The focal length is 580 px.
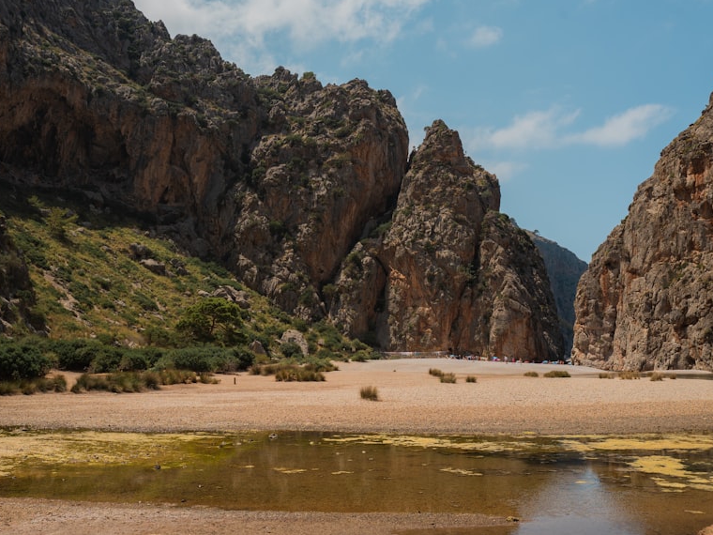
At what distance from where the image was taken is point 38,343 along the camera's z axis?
31293mm

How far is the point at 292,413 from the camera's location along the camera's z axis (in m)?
18.5

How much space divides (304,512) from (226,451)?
17.1ft

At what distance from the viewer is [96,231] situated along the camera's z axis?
7357cm

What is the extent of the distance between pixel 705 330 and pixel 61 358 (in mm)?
49583

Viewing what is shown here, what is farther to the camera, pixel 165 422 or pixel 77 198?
pixel 77 198

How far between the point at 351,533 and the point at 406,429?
888 cm

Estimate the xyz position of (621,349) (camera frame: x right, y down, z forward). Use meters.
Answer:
(28.40, 8.77, 61.59)

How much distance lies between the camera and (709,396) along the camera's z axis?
23175 millimetres

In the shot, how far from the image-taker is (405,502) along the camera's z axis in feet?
27.4

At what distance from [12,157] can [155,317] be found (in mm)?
34813

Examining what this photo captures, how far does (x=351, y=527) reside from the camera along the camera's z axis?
7.16 m

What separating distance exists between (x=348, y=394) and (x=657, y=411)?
1155 cm

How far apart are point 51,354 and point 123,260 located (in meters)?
41.4

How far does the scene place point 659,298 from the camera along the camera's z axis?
185 feet

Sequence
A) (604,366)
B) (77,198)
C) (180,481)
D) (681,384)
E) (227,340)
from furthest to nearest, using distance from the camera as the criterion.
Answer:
(77,198)
(604,366)
(227,340)
(681,384)
(180,481)

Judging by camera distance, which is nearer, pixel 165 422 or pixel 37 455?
pixel 37 455

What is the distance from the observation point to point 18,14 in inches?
3034

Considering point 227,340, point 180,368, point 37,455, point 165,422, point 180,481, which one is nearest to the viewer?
point 180,481

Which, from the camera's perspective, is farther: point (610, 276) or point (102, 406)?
point (610, 276)

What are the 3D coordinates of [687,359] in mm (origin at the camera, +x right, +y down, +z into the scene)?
(29597, 8248, 51393)

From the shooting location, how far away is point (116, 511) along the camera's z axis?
788 centimetres

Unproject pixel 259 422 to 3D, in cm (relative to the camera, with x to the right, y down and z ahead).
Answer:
(-283, 452, 1701)
